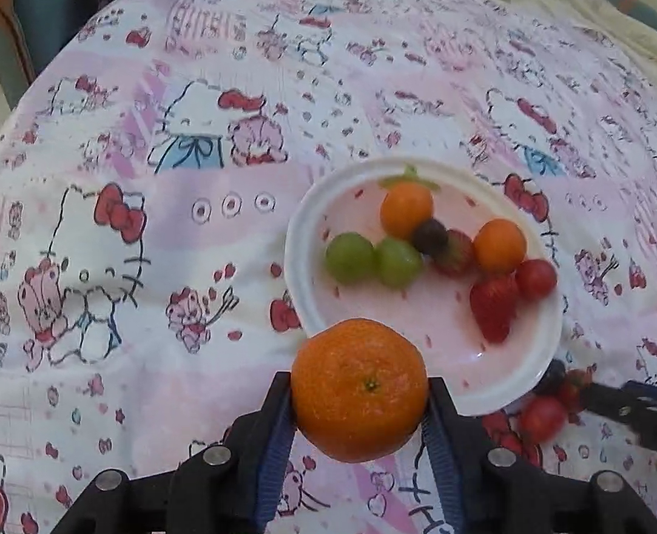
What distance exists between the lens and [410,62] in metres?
0.393

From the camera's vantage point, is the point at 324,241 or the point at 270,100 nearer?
the point at 324,241

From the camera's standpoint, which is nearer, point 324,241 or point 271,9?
point 324,241

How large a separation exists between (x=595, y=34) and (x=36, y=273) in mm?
1158

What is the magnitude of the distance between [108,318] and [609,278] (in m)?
0.395

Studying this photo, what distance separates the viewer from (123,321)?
205 mm

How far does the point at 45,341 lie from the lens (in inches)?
7.42

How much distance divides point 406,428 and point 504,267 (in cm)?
17.8

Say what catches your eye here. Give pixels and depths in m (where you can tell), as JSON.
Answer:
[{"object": "blue chair", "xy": [20, 10]}, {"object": "orange mandarin", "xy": [359, 390], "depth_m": 0.101}, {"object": "pink cartoon-cat bedsheet", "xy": [173, 267], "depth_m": 0.229}, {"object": "white plate", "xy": [293, 241], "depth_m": 0.230}]

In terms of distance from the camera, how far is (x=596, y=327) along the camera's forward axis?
0.778 feet

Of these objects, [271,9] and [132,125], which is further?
[271,9]

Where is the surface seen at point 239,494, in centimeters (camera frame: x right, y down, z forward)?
(-2.0, 4.8, 6.7)

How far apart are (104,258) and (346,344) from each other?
7.22 inches

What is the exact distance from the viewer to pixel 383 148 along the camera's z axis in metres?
0.299

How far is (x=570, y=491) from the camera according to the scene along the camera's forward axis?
0.191 ft

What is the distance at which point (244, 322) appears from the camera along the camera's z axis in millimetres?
218

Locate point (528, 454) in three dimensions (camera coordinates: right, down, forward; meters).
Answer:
(0.124, 0.117, 0.188)

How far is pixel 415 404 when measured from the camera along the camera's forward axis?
0.336ft
